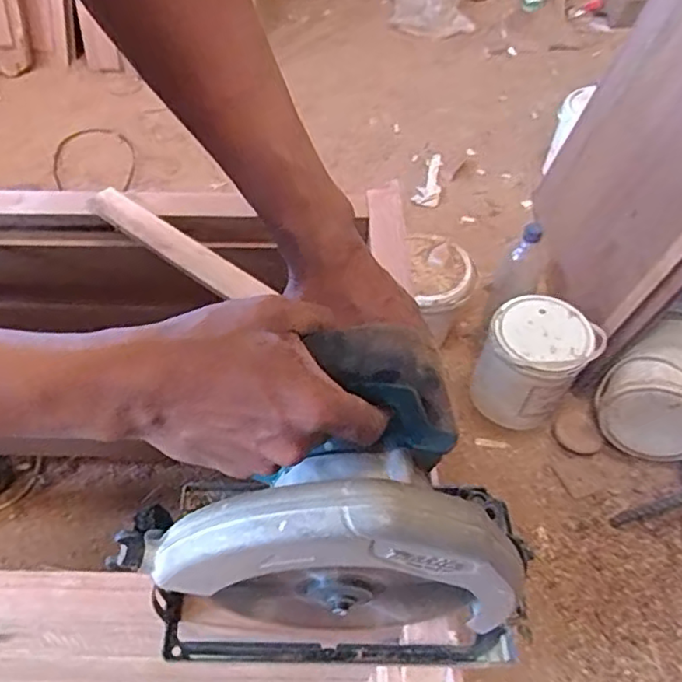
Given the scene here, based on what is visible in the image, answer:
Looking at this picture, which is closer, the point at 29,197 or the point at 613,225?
the point at 29,197

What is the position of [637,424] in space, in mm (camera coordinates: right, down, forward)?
(568, 165, 1238)

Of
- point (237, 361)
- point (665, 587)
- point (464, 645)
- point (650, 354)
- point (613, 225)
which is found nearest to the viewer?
point (237, 361)

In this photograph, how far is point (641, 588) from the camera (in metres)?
1.125

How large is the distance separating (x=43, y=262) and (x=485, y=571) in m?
0.626

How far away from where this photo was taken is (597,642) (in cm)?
105.5

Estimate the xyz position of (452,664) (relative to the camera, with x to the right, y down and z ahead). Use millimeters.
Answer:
(75, 217, 410)

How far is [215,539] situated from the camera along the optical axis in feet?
0.938

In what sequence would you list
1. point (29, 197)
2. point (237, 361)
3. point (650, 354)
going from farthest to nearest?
point (650, 354)
point (29, 197)
point (237, 361)

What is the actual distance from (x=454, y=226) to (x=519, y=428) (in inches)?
26.24

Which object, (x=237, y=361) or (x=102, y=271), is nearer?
(x=237, y=361)

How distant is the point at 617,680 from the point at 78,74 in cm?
235.9

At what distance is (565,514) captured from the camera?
120.4 centimetres

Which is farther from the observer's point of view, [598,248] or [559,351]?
[598,248]

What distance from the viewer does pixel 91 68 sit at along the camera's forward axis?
225.2 centimetres

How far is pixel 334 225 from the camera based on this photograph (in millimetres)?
378

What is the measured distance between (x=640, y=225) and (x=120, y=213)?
3.446 feet

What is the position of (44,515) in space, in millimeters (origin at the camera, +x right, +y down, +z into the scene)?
(-559, 330, 1119)

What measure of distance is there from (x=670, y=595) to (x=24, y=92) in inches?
91.92

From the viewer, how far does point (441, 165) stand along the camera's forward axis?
1.961m

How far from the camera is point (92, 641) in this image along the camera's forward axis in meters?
0.461

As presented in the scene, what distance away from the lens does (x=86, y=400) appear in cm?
26.1

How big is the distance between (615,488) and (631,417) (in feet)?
0.472
